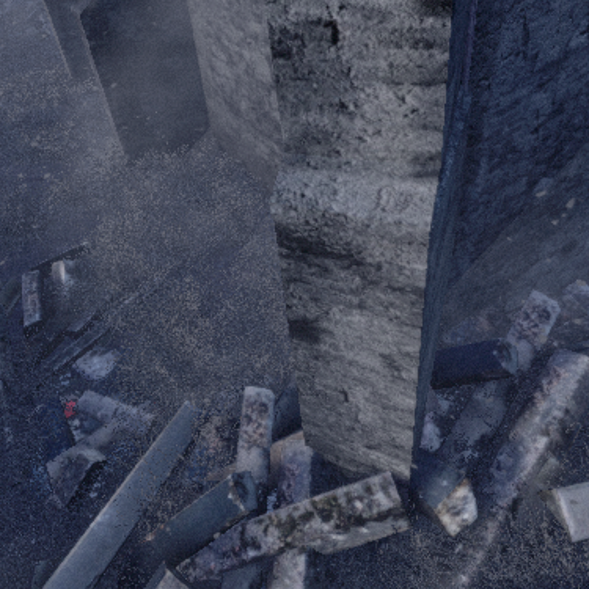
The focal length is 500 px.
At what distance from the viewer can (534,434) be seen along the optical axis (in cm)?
315

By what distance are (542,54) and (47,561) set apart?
395cm

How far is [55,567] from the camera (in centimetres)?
295

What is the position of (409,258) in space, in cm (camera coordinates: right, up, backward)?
(41, 14, -181)

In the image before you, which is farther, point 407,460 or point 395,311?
point 407,460

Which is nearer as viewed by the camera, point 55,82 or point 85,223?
point 85,223

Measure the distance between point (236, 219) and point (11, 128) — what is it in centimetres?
500

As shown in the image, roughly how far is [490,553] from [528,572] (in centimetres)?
18

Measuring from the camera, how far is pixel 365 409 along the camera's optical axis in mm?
2571

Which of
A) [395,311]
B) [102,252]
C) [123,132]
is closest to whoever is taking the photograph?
[395,311]

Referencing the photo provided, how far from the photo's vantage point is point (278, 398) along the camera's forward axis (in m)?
3.70

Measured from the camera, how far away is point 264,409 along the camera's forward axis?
10.9ft

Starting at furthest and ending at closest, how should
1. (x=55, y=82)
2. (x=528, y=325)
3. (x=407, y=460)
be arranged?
(x=55, y=82) → (x=528, y=325) → (x=407, y=460)

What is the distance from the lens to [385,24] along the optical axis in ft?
4.82

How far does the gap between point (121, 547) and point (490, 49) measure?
332 cm

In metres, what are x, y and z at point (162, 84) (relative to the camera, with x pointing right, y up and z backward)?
(-1.67, 2.66, -5.94)

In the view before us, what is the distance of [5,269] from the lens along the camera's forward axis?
5.53 metres

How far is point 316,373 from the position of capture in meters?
2.55

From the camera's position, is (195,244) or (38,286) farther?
(195,244)

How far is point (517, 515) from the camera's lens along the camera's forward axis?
2.92m

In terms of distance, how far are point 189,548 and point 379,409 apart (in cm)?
124

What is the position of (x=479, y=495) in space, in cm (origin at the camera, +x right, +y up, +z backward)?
(103, -109, -307)

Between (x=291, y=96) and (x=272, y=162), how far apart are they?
142 inches
